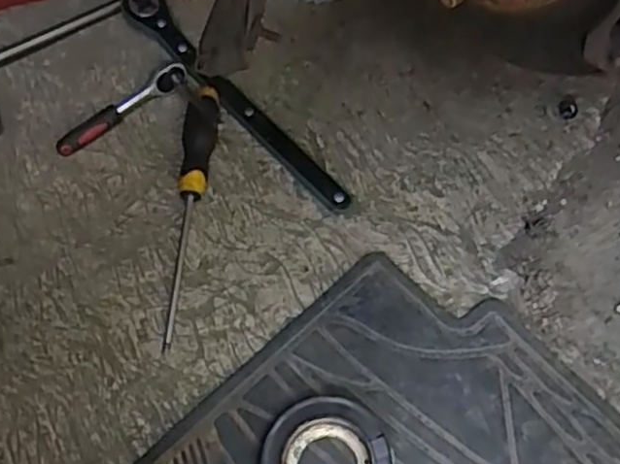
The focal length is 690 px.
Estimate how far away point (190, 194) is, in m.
0.586
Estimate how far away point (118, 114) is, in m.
0.649
